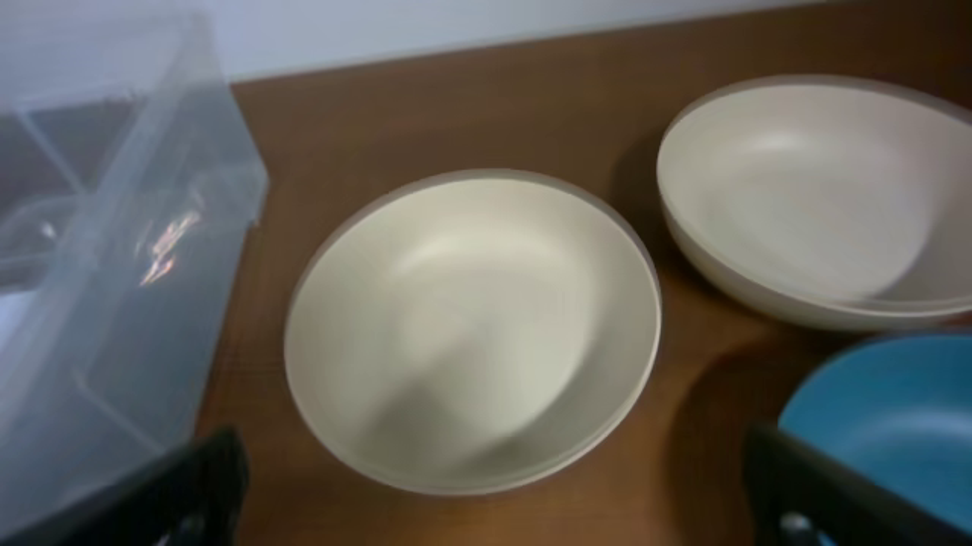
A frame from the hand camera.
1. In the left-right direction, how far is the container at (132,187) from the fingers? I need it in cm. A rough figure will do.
17 centimeters to the left
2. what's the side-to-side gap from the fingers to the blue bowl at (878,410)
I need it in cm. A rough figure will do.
20 centimeters to the right
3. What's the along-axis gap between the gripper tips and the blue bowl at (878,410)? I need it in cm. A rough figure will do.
Approximately 12 centimeters
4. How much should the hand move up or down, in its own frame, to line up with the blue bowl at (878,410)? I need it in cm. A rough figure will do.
9 centimeters down
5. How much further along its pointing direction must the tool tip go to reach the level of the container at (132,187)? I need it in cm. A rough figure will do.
Approximately 16 centimeters
